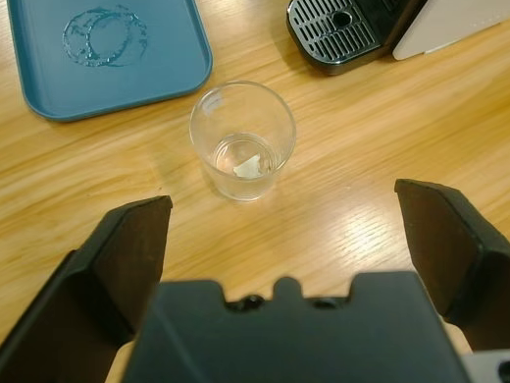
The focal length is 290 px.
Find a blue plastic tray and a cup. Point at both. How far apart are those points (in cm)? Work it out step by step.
Blue plastic tray: pixel (110, 37), depth ≈ 27.8 cm
Cup: pixel (243, 130), depth ≈ 28.2 cm
Offset in the image plane ≈ 15.6 cm
Depth offset = 28.2 - 27.8 = 0.4 cm
Distance = √(offset in the image plane² + depth offset²) = √(15.6² + 0.4²) = 15.6 cm
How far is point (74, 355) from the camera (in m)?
0.069
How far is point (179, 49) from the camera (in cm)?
28.5
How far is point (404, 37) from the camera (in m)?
0.278
